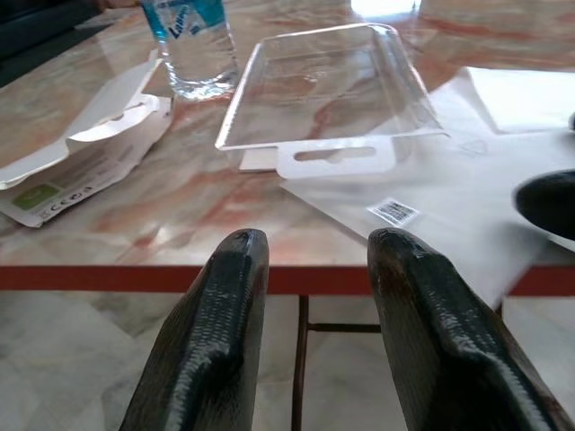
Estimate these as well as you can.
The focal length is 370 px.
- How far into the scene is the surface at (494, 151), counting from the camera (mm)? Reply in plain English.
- The camera sees the surface at (494, 151) at a depth of 167 mm.
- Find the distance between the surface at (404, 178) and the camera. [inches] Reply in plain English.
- Seen from the camera, the surface at (404, 178) lies at a depth of 6.3 in.
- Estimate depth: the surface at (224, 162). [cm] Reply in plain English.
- The distance between the lens and the surface at (224, 162) is 19.2 cm.
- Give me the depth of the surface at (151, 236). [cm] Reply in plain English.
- The surface at (151, 236) sits 15.5 cm from the camera.
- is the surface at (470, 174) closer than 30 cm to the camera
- yep
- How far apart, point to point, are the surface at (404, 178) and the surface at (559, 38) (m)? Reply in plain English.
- From the surface at (404, 178) to the surface at (559, 38) it is 0.212 m.
